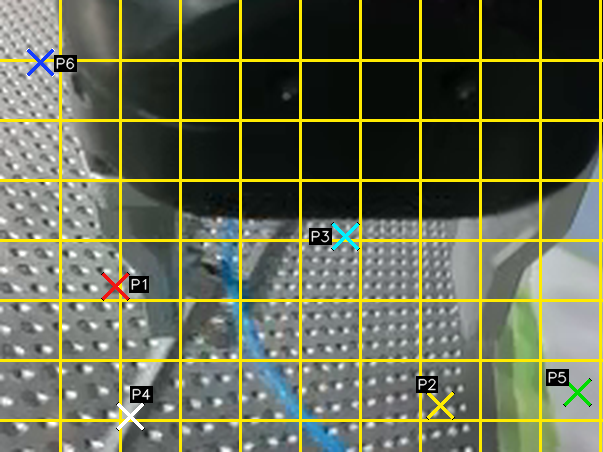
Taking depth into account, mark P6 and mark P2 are 39.7 centimeters apart.
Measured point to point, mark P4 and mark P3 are 38.4 centimeters apart.
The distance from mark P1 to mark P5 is 34.8 centimeters.
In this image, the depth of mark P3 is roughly 61.1 centimeters.
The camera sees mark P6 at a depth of 62.3 centimeters.
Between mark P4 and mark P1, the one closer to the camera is mark P4.
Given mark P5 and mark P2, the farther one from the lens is mark P5.
